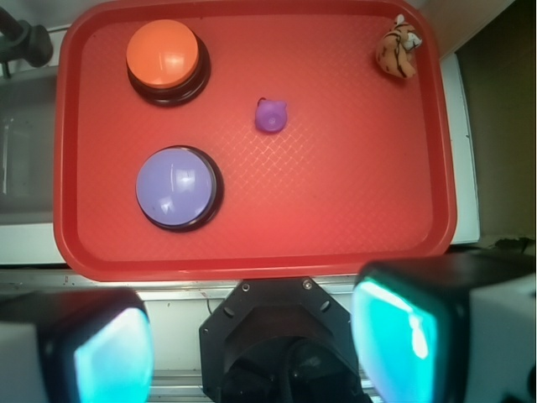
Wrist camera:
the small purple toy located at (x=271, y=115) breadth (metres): 0.031
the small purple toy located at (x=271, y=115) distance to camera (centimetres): 26.5
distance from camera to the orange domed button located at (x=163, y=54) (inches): 10.1
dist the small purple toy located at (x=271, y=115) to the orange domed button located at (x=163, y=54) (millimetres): 118
